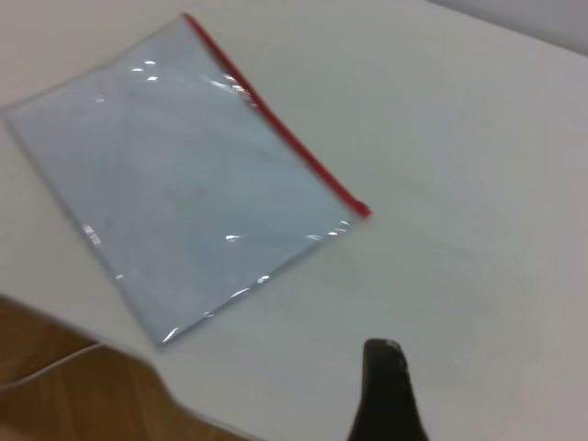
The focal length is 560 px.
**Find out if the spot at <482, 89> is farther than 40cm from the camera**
Yes

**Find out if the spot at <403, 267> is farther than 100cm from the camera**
No

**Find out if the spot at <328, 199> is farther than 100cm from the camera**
No

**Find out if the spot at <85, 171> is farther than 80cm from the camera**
No

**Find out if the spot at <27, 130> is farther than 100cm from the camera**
No

